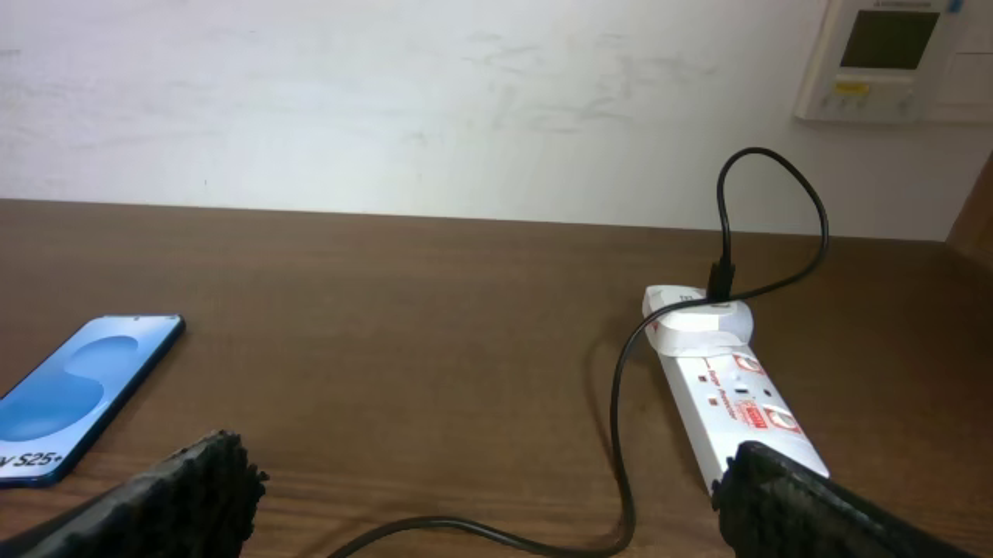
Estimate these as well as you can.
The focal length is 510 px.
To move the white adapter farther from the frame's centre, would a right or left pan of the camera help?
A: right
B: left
B
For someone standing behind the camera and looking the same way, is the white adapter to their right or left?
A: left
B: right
B
